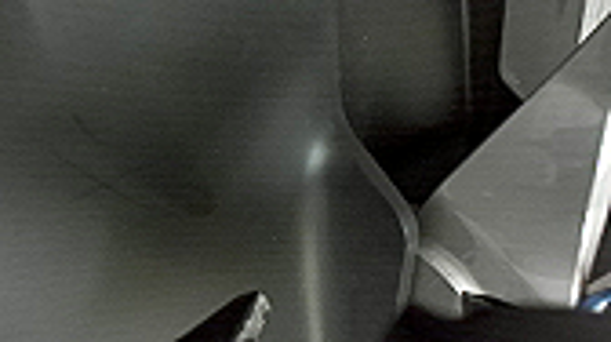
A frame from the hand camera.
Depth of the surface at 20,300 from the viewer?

about 106 mm

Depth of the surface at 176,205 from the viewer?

about 132 mm

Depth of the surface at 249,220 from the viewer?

about 156 mm

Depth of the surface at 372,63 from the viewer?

about 229 mm

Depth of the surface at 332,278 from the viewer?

about 187 mm

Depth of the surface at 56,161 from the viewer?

about 104 mm

